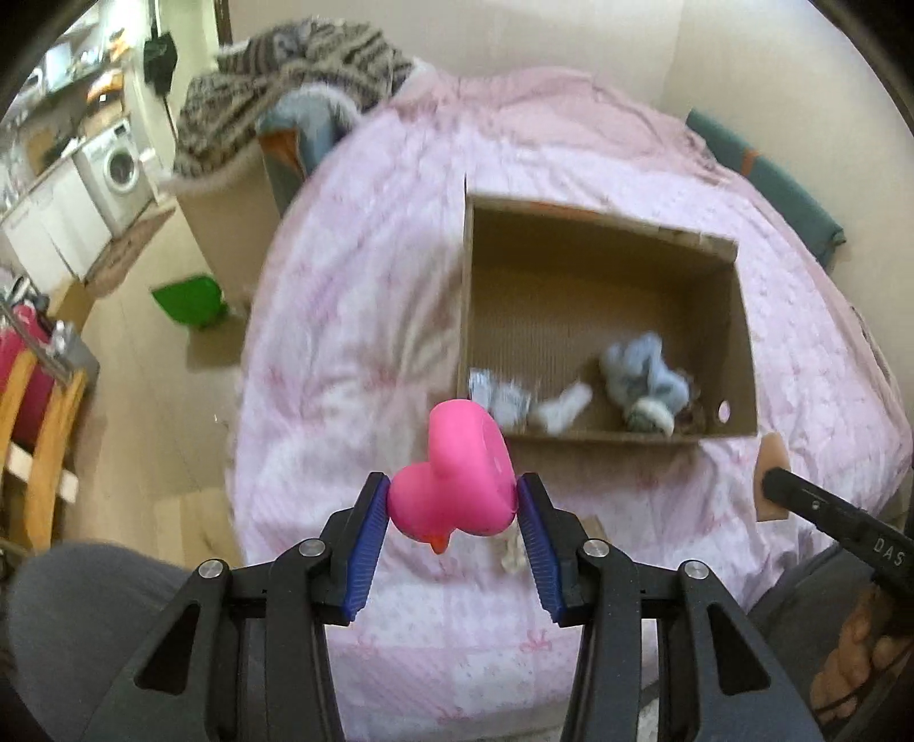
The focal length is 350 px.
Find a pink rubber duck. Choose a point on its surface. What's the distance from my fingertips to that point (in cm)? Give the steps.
Where the fingertips would meet: at (452, 479), depth ≈ 13.1 cm
Pink rubber duck: at (459, 476), depth ≈ 9.7 cm
Ahead = object depth - fingertip depth = 9.7 - 13.1 = -3.4 cm
Right of the fingertips ≈ 0.2 cm
Down from the fingertips ≈ -1.0 cm
Straight-line distance = √(ahead² + right² + down²) = √((-3.4)² + 0.2² + (-1.0)²) = 3.5 cm
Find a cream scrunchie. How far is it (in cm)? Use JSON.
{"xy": [513, 556], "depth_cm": 24.9}
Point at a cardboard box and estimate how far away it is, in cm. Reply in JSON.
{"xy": [600, 437], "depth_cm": 23.5}
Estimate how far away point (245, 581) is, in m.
0.066
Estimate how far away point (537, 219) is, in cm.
27.1
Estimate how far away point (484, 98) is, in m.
1.017
